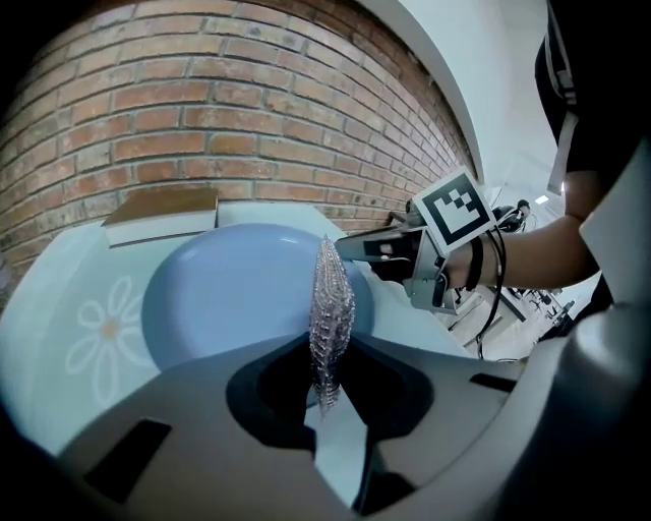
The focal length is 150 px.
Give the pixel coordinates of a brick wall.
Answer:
(203,113)

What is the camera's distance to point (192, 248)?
0.553 feet

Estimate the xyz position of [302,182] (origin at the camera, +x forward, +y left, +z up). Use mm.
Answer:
(451, 60, 232)

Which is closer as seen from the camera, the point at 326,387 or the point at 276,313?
the point at 326,387

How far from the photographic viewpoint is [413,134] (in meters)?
0.534

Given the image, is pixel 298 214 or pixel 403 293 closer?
pixel 403 293

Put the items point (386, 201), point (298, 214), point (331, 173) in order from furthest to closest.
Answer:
point (386, 201)
point (331, 173)
point (298, 214)

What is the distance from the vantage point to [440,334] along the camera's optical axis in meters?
0.186

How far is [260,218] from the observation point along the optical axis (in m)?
0.343

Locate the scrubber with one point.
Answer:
(330, 304)

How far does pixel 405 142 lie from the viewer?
54.5 centimetres

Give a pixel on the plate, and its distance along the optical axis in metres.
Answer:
(225, 295), 0.165 metres

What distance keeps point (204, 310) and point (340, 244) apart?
0.620 ft

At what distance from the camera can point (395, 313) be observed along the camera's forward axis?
204 millimetres

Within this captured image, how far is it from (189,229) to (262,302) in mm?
202

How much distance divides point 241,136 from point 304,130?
170mm

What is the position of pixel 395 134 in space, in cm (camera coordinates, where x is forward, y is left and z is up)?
(49.5, -29.9, 49.9)

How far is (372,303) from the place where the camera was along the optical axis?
16.8 cm

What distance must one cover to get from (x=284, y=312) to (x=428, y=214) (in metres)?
0.184

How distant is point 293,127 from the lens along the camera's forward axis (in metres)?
0.334
